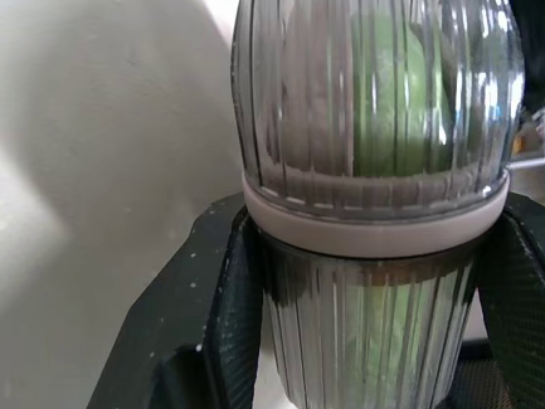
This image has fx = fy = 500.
Which lies at the greater depth: the case located at column 375, row 162 or point column 126, row 93? -> Point column 126, row 93
